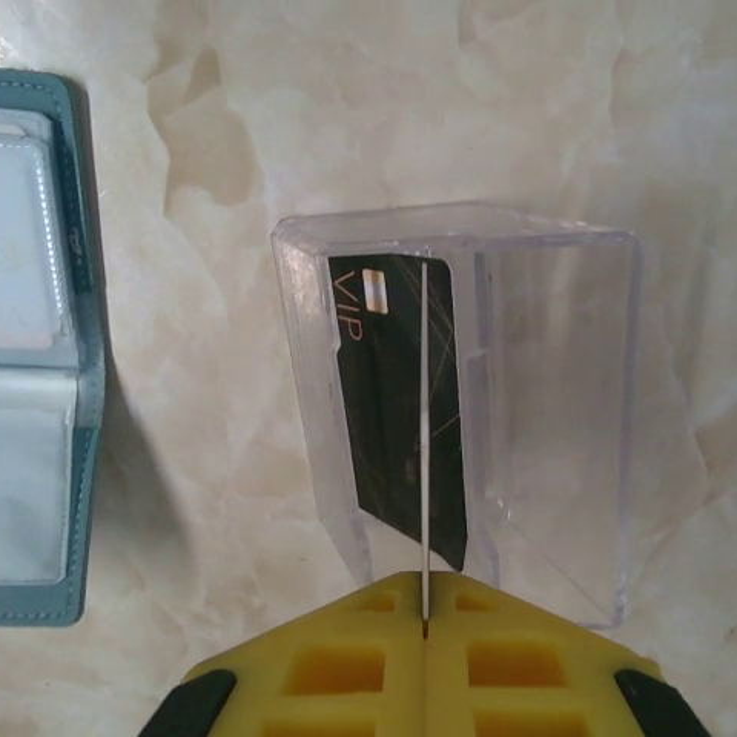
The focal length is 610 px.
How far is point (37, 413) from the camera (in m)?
0.177
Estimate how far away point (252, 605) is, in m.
0.223
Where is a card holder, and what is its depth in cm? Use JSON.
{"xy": [19, 369], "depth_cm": 17.6}
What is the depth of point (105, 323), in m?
0.182
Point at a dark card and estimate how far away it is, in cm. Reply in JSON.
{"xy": [373, 287], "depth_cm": 15.6}
